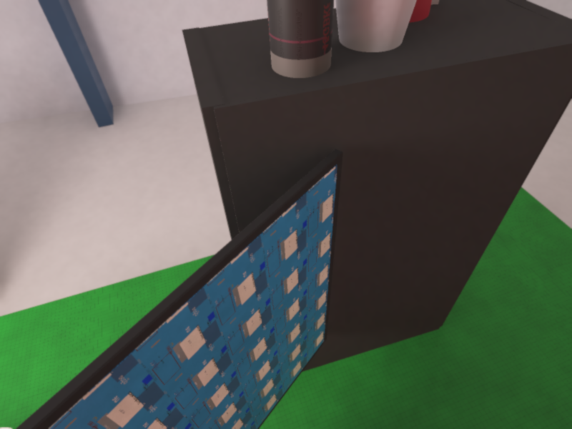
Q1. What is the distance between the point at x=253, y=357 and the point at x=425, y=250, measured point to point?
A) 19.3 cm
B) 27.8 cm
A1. B

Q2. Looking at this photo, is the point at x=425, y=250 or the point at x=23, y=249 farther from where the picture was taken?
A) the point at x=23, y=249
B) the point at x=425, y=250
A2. A

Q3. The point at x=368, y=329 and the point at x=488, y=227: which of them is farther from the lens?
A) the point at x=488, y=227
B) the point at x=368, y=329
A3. B

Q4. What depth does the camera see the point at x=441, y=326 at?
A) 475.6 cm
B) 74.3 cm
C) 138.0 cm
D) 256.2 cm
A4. B

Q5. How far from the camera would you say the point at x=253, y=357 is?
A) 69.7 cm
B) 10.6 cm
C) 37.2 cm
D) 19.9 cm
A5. C

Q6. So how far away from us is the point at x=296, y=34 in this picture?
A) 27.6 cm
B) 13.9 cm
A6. A

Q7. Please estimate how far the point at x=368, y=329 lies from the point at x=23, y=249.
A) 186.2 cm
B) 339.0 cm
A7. A

